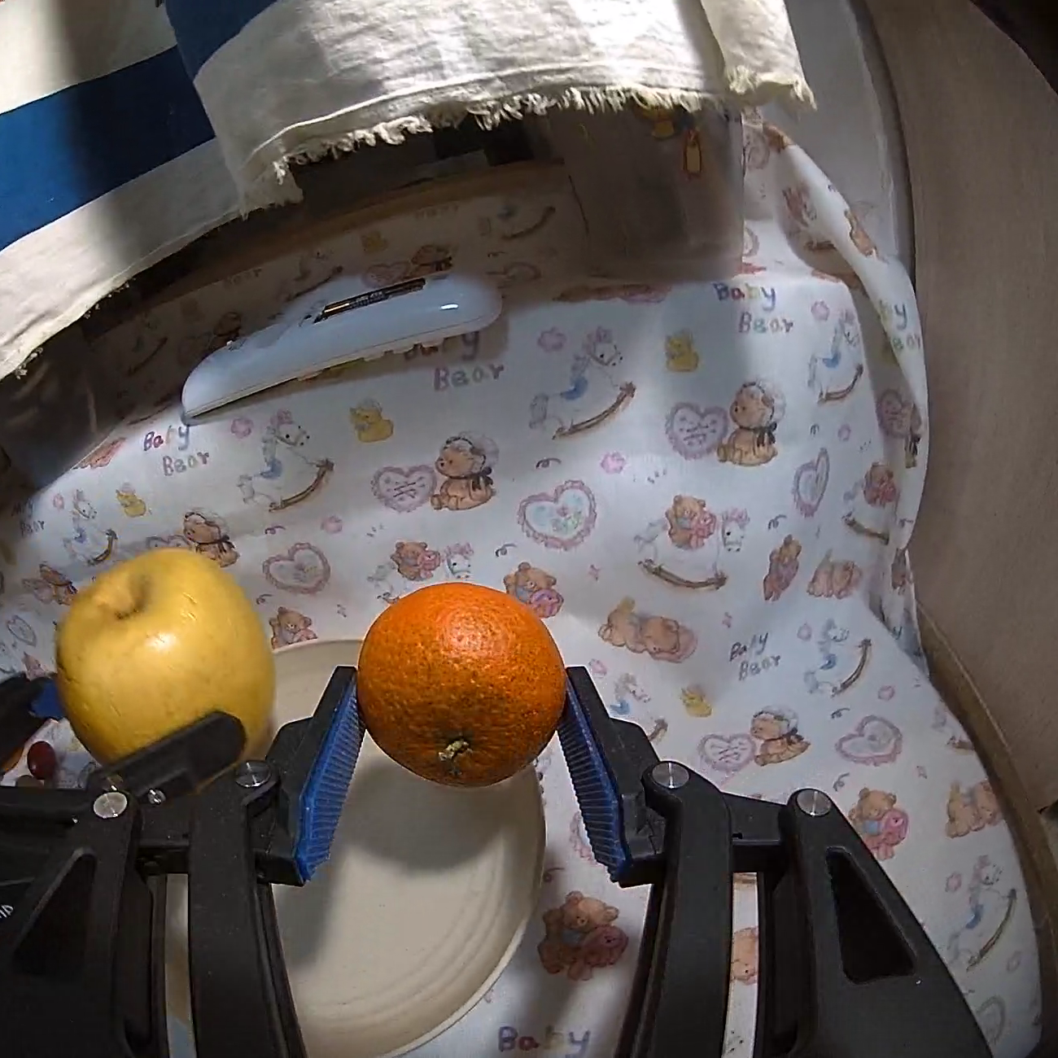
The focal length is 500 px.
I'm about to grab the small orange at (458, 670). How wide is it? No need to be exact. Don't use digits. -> Two inches
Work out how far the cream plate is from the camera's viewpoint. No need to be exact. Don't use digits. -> Five inches
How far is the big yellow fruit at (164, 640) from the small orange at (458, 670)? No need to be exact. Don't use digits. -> Four inches
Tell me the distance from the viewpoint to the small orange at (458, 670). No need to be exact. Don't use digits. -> Four inches
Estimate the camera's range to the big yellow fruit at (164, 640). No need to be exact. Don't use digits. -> Five inches
